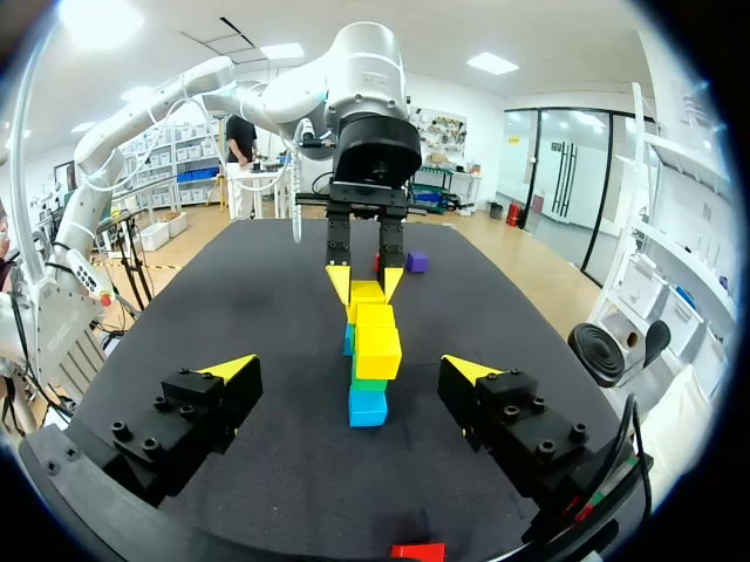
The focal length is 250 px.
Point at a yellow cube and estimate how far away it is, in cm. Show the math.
Pixel: (376, 342)
Endpoints: (355, 352), (401, 352)
Span in pixels = 401 - 355 = 46 px
True span: about 3.2 cm
Depth = focal length * true span / span in pixels = 250 * 3.2 / 46 = 17.4 cm
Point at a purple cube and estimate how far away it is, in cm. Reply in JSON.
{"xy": [417, 258], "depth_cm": 45.1}
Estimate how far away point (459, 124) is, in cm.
384.5
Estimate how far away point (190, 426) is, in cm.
4.4
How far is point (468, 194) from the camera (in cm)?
431.4
